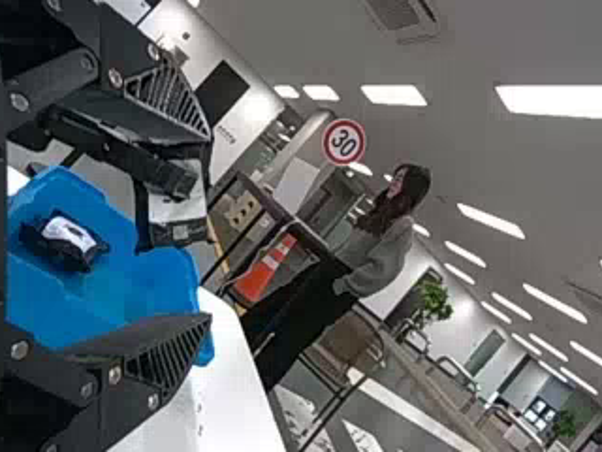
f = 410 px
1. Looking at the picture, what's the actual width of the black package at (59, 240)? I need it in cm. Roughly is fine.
It measures about 6 cm.
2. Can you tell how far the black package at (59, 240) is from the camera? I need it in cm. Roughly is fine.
That's 49 cm.
